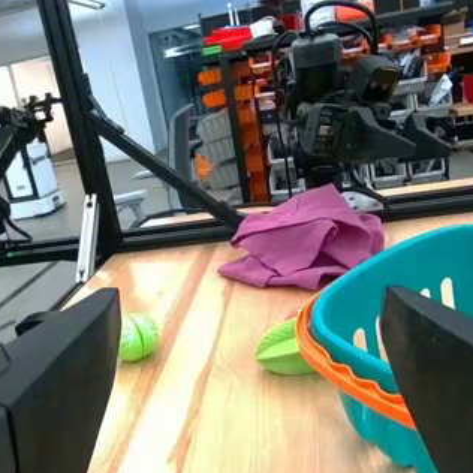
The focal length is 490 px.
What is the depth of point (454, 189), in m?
0.755
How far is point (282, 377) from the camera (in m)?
0.412
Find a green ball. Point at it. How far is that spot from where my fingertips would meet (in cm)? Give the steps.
Where the fingertips would meet: at (249, 307), depth ≈ 10.9 cm
Green ball: at (138, 327), depth ≈ 47.0 cm
Forward = object depth - fingertip depth = 47.0 - 10.9 = 36.1 cm
Right of the fingertips ≈ -7.2 cm
Down from the fingertips ≈ 8.0 cm
Distance = √(forward² + right² + down²) = √(36.1² + (-7.2)² + 8.0²) = 37.7 cm
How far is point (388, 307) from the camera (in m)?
0.102
